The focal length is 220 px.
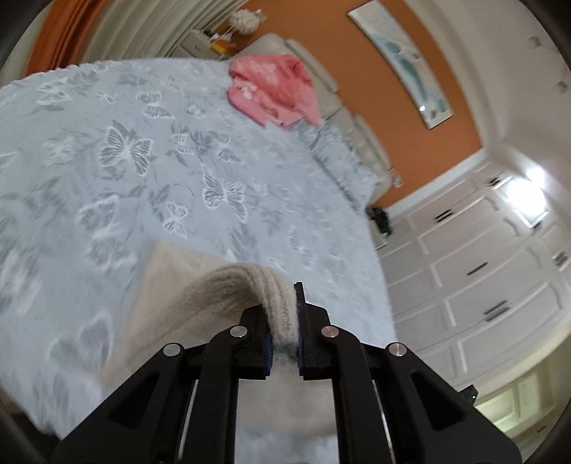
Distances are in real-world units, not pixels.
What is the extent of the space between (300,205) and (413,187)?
2.009 m

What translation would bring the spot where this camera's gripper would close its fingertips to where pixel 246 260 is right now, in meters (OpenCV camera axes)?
(-0.079, 0.024, 0.316)

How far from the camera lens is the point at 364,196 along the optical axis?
1600 millimetres

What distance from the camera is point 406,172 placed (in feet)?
6.809

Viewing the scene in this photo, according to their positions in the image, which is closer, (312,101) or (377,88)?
(312,101)

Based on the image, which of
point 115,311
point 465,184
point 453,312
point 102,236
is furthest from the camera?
point 465,184

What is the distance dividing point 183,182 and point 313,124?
3.963 ft

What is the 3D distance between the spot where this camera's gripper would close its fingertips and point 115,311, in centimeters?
23.1

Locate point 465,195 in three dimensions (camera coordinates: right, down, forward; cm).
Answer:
(196.3, -40.1, 176.5)

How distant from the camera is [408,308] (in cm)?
159.7

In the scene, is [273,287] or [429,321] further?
[429,321]

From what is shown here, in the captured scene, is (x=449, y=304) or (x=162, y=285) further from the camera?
(x=449, y=304)

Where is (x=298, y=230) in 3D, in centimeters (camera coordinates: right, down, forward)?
(4.2, -0.4, 69.7)

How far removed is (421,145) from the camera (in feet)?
6.069

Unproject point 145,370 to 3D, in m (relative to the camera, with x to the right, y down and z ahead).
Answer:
(-0.046, 0.046, 0.051)

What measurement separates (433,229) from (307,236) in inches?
73.25

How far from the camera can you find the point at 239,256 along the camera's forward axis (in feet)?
1.432

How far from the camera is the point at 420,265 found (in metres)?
1.776

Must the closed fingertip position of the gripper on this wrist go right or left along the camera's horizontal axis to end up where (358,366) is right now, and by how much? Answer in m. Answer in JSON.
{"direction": "right", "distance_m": 0.024}

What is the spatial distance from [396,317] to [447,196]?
1.470 metres

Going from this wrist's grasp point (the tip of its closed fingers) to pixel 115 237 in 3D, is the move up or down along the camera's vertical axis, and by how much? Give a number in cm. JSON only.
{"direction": "up", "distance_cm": 2.6}

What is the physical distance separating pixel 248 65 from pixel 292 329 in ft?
4.645

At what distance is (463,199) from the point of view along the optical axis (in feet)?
5.783

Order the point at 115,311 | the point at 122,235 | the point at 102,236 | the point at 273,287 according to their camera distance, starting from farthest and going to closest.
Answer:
1. the point at 122,235
2. the point at 102,236
3. the point at 115,311
4. the point at 273,287

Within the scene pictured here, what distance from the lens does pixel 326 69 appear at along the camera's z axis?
4.940 feet

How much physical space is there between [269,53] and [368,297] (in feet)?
5.701

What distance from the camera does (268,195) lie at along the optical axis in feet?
2.155
